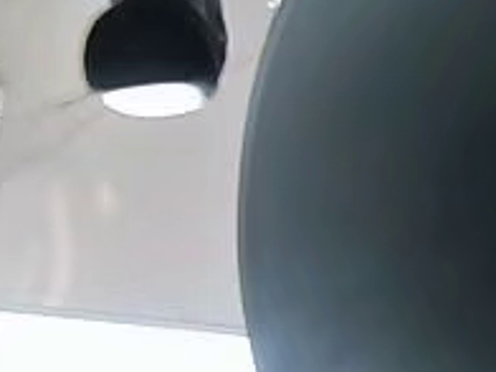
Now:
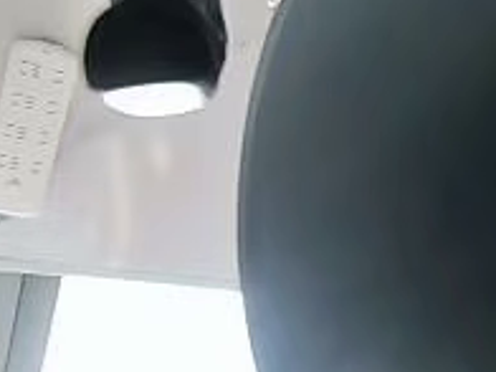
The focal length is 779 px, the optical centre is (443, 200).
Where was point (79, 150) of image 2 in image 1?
[12, 183]
